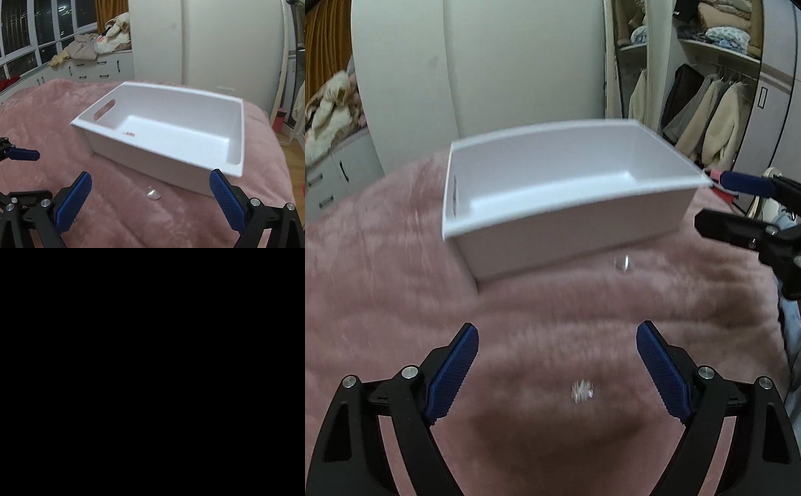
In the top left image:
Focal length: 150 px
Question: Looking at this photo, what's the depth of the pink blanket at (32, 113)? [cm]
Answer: 46.2

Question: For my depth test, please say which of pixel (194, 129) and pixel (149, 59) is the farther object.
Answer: pixel (149, 59)

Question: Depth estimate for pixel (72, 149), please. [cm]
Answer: 32.3

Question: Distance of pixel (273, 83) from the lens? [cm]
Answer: 88.4

